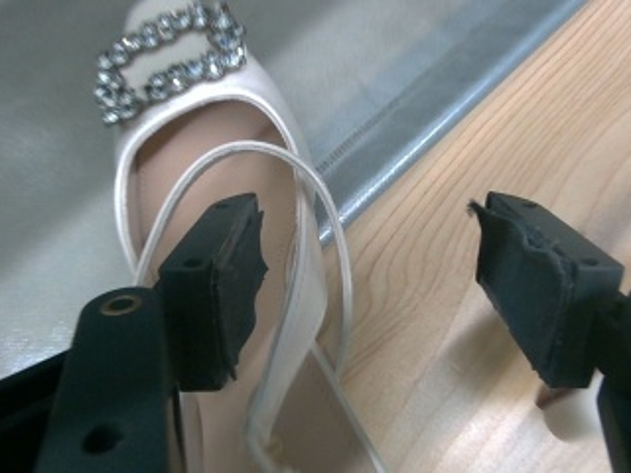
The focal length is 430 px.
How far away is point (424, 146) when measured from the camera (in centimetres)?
19.0

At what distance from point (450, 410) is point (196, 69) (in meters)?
0.184

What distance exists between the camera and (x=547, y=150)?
0.188 m

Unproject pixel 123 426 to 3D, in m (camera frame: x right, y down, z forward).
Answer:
(-0.023, 0.023, 0.053)

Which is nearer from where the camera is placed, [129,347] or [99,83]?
[129,347]

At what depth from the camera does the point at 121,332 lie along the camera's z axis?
6.9 centimetres

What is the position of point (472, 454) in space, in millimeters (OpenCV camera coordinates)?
(60, 84, 160)

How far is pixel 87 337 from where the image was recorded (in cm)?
6.8

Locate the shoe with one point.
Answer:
[211, 198]

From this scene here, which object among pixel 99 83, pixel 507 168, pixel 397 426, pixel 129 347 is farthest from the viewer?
pixel 99 83

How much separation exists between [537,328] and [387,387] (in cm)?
9.5

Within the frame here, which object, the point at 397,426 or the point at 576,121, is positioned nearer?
the point at 397,426

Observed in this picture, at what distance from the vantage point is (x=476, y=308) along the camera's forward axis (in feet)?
0.567

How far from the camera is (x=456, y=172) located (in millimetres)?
188

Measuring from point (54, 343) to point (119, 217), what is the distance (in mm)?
58

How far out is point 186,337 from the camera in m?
0.081

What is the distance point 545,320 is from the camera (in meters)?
0.081

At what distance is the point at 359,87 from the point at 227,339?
0.503 feet
